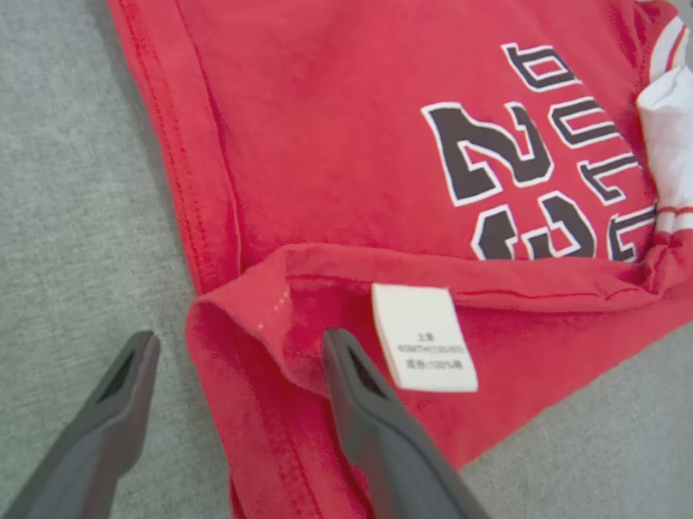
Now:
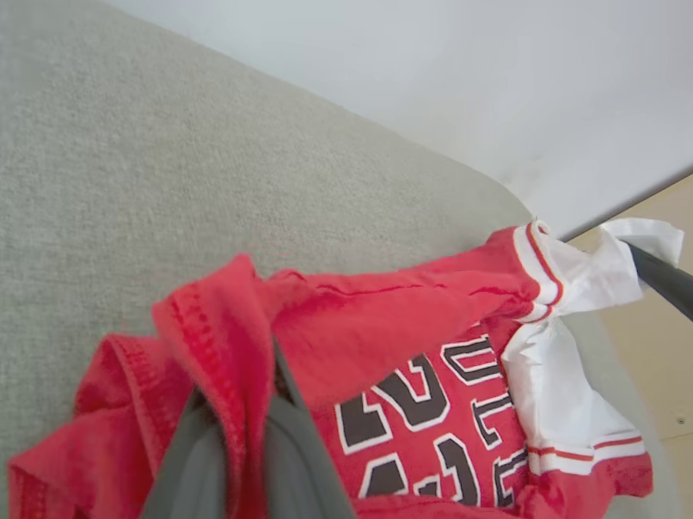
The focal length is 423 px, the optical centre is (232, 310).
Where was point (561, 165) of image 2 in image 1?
out of view
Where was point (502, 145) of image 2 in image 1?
out of view
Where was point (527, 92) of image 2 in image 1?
out of view
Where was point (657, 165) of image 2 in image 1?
out of view
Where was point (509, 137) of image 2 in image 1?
out of view
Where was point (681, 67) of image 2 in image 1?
out of view
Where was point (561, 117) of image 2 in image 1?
out of view
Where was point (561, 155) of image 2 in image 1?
out of view
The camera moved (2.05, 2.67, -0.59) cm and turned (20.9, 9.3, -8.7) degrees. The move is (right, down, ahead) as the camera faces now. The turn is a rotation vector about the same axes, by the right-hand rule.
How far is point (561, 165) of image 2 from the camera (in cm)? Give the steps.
Same point in image 1: out of view, so can't triangulate
Depth by eye ≈ 88.6 cm
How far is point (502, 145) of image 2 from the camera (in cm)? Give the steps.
Same point in image 1: out of view, so can't triangulate
Depth by eye ≈ 78.5 cm
